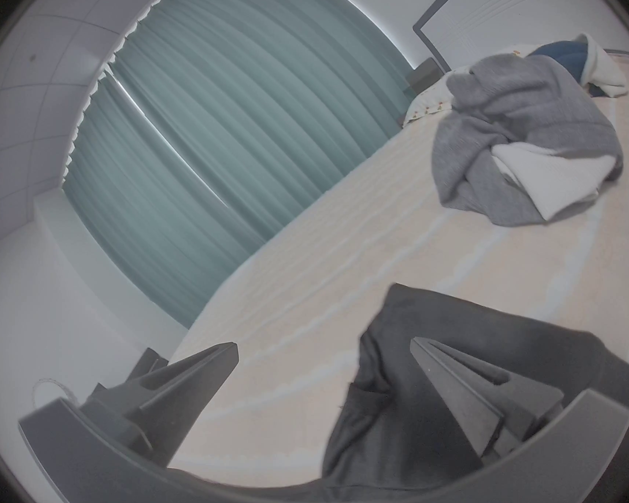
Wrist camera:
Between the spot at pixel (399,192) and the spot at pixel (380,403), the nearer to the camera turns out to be the spot at pixel (380,403).
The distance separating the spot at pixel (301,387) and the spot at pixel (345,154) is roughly 1.31 metres.
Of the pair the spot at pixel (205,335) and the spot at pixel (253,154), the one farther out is the spot at pixel (253,154).
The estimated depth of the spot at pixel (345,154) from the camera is 1.19 metres.
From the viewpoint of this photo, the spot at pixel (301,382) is 0.17 metres away.
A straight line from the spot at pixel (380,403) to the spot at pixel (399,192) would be 0.35 metres long.
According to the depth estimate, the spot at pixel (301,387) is 0.17 metres from the camera.
